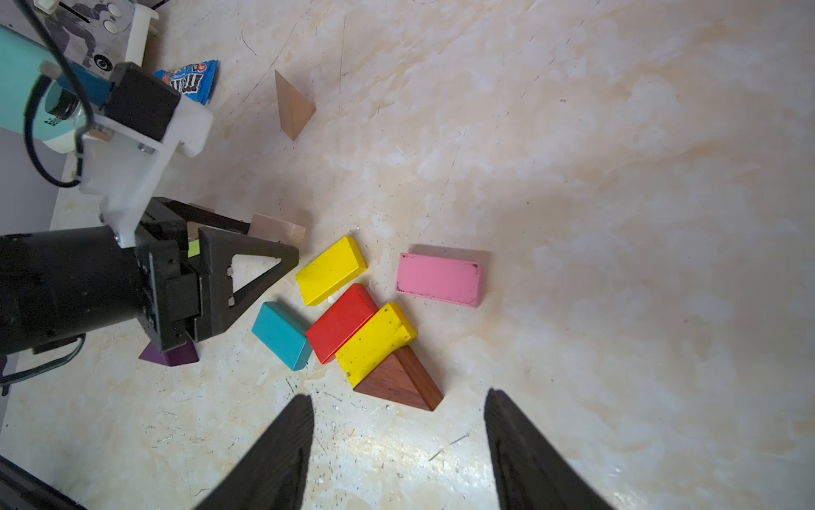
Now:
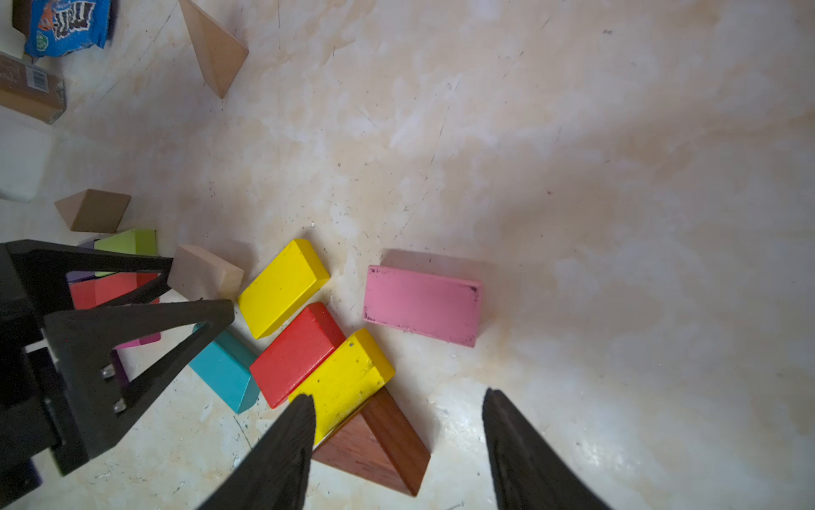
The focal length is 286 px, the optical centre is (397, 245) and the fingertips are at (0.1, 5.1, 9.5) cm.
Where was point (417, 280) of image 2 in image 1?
[435, 262]
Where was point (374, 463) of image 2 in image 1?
[402, 389]
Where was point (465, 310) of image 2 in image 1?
[469, 280]
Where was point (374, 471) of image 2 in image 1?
[402, 394]
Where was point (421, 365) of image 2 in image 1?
[437, 328]
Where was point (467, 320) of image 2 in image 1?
[470, 287]
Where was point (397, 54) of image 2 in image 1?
[423, 112]
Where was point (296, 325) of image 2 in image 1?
[343, 300]
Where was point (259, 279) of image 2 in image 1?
[315, 262]
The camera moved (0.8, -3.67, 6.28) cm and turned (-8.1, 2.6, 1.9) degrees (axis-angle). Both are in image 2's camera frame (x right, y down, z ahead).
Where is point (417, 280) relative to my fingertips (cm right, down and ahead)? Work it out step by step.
In image 1: (435, 262)
Lens distortion: small
With the camera's turn undone = (435, 262) rotated by (8.1, -2.6, -1.9) degrees = (422, 220)
Disparity in y = 220 - 280 = -60 px
Pixels from centre = 220 - 245 = -25 px
Depth = (focal length * move down - pixels from centre * move ahead) / disparity = (286 * (-3.67) - (-25) * 6.28) / (-60) = (-1049.62 - (-157)) / (-60) = -892.62 / (-60) = 14.9 cm
Right of the camera = (x - centre x) * depth / focal length = (417 - 397) * 14.9 / 286 = 1.0 cm
Down from the camera = (y - centre y) * depth / focal length = (280 - 245) * 14.9 / 286 = 1.8 cm
Offset = (right, down, depth) - fingertips = (1.0, 1.8, 14.9) - (0.1, 5.1, 9.5) = (0.9, -3.3, 5.4) cm
Is that point where the fingertips would close? no
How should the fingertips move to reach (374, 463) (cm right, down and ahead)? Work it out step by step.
In image 1: (402, 389)
Lens distortion: small
With the camera's turn undone = (402, 389) rotated by (8.1, -2.6, -1.9) degrees = (393, 341)
Disparity in y = 341 - 463 = -122 px
Pixels from centre = 341 - 245 = 96 px
Depth = (focal length * move down - pixels from centre * move ahead) / disparity = (286 * (-3.67) - 96 * 6.28) / (-122) = (-1049.62 - 602.88) / (-122) = -1652.5 / (-122) = 13.5 cm
Right of the camera ~ -1.1 cm
Down from the camera ~ 9.6 cm
Offset = (right, down, depth) - fingertips = (-1.1, 9.6, 13.5) - (0.1, 5.1, 9.5) = (-1.2, 4.5, 4.0) cm
Is that point where the fingertips would close? no
